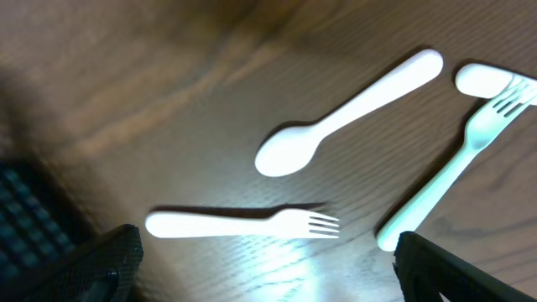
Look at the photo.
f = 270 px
- the white fork offset left or right of the jaws: left 0.7 inches
- the white fork approach depth from the jaw tips: 4.4 inches
